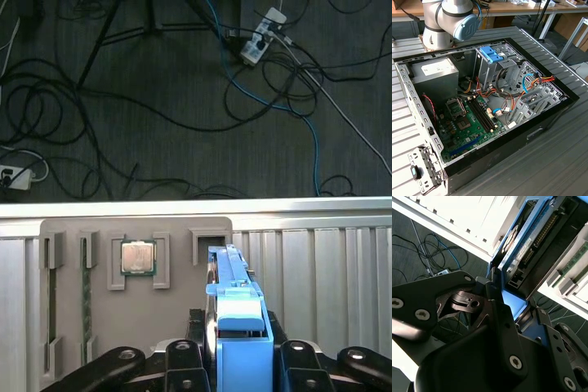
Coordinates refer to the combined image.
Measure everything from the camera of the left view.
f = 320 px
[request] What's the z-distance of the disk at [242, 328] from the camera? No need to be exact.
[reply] 12 cm
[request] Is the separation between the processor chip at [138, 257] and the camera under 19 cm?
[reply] nope
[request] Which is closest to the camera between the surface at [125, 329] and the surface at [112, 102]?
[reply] the surface at [125, 329]
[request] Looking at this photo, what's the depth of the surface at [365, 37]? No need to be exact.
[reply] 126 cm
